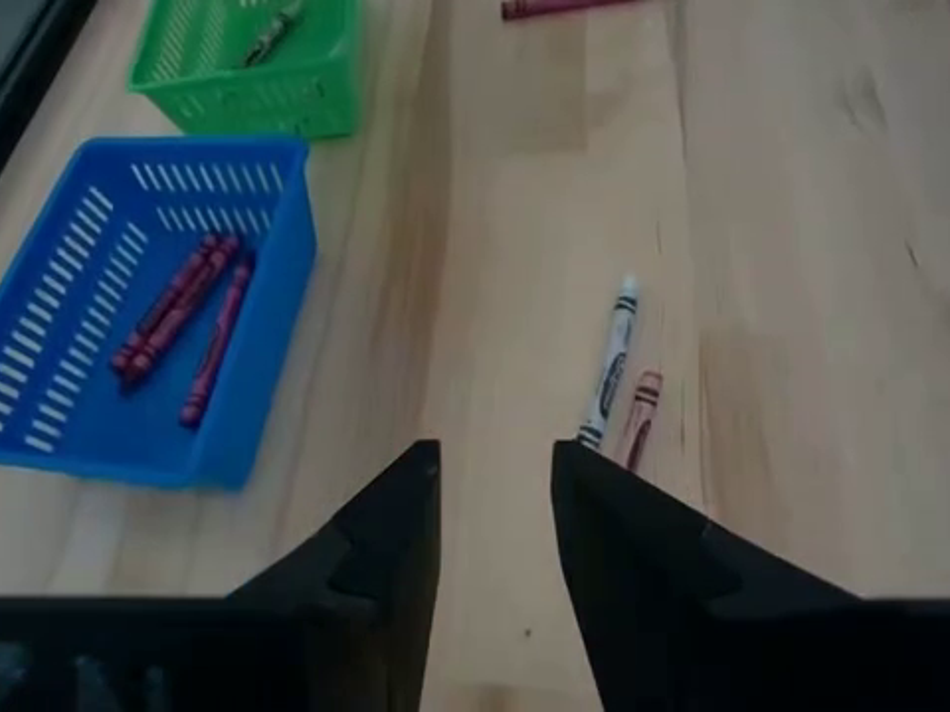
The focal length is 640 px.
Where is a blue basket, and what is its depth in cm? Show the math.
Position in the image: (34, 408)
Edge pixels: (2, 281), (294, 322)
Apparent size = √((294 − 2)² + (322 − 281)²) = 295 px
Actual size ≈ 11.5 cm
Distance from the camera = focal length × actual size ÷ apparent size = 640 × 11.5 ÷ 295 = 24.9 cm
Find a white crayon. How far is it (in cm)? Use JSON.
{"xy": [592, 428], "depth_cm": 24.5}
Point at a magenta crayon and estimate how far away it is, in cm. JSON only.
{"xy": [183, 275], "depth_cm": 30.4}
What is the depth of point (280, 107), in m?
0.32
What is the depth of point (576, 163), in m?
0.31
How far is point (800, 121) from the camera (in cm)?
30.6
